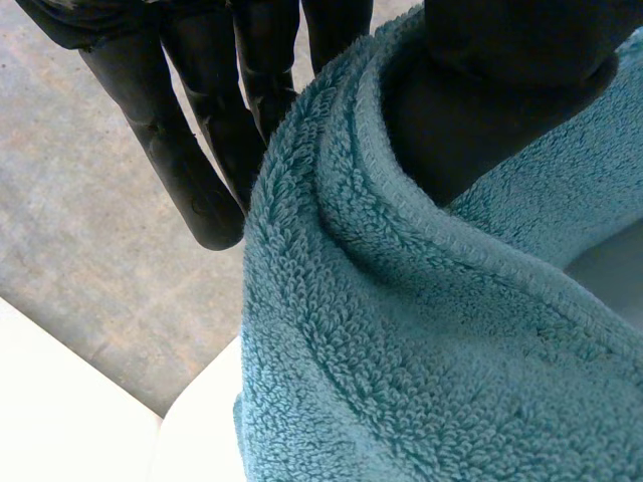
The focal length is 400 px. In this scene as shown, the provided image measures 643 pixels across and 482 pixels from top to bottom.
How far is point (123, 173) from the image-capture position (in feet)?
1.84

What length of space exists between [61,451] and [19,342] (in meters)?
0.17

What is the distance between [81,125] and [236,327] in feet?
1.21

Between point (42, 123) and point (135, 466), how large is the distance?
0.46 m

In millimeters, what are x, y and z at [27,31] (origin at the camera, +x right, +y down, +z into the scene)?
(-384, -278, 510)

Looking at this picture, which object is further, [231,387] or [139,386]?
[139,386]

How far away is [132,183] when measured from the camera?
566 millimetres

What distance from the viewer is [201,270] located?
60.6 cm

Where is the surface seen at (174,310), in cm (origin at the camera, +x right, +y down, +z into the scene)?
(-22.7, 10.2, 60.4)

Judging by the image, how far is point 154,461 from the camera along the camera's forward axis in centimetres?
49.4

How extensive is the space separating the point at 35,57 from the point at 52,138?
0.10 meters

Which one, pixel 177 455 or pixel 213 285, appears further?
pixel 213 285

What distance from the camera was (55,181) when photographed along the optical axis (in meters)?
0.54

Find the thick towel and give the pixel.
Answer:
[402, 351]

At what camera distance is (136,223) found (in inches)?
22.58

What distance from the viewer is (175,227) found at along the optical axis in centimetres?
58.8

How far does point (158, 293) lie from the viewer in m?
0.59
